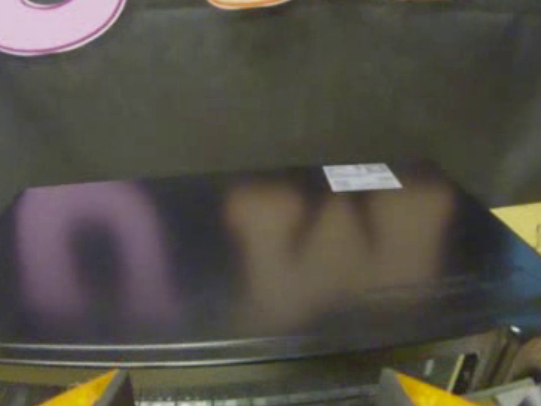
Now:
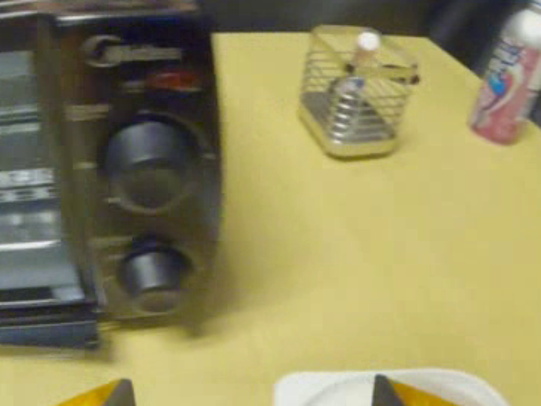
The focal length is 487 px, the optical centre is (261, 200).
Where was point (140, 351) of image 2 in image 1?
out of view
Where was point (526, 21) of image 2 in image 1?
out of view
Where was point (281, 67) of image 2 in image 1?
hidden
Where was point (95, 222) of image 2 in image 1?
out of view
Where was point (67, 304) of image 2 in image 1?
out of view
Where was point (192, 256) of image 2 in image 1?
out of view
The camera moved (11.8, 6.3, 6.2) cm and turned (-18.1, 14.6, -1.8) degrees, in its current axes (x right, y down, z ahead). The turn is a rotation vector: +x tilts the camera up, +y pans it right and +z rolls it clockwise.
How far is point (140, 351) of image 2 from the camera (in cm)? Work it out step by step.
Match in image 1: out of view, so can't triangulate
Depth: about 25.7 cm
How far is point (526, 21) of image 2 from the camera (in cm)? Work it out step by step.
Match in image 1: out of view, so can't triangulate
Depth: about 39.9 cm
